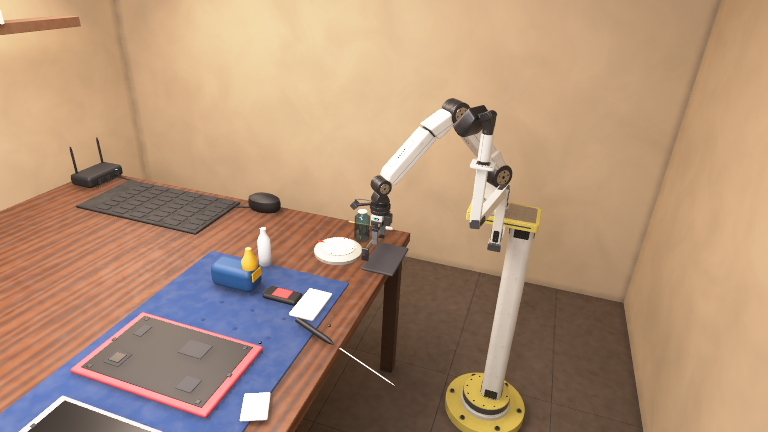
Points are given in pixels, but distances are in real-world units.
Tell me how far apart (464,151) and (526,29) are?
29.97 inches

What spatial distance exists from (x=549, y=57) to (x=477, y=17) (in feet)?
1.45

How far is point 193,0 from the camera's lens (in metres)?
3.19

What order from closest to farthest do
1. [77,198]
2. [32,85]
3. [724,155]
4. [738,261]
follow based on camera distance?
[738,261] → [724,155] → [77,198] → [32,85]

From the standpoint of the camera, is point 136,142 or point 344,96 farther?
point 136,142

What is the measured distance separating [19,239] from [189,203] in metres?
0.67

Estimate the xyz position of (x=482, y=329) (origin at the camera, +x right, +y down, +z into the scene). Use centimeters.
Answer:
(55.9, 64.4, 282.1)

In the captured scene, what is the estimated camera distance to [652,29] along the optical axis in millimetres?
2453

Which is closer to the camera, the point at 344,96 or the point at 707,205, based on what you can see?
the point at 707,205

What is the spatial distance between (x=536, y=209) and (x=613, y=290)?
1.55m

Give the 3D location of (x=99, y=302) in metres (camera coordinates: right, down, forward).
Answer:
(-0.966, 0.294, 1.688)

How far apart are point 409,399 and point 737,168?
1640 mm

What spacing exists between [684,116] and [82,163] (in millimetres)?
3698

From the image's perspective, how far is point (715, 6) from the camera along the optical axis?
91.90 inches

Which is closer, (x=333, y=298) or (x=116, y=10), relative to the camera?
(x=333, y=298)

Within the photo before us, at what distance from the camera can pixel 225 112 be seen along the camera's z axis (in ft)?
11.39

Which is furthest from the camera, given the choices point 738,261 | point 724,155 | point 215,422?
point 724,155

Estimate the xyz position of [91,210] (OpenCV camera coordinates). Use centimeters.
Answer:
(-133.3, -2.5, 226.5)

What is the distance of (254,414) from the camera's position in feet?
4.21

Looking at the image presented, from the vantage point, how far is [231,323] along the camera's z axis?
160.9cm

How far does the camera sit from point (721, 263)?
1.74 m

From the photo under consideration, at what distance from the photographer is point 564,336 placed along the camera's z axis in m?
2.80

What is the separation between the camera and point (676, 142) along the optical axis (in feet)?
8.56
